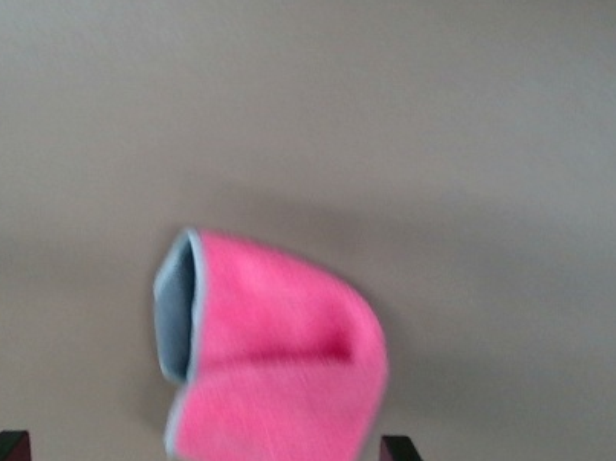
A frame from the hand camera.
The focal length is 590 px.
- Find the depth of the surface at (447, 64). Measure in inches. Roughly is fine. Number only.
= 13
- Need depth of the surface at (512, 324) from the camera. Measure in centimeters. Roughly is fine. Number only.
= 37
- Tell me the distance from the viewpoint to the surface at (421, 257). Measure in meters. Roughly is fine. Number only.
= 0.36
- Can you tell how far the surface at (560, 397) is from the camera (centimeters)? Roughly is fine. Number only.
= 38
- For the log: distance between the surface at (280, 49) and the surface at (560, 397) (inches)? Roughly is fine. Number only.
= 11
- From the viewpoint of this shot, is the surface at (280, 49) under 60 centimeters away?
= Yes
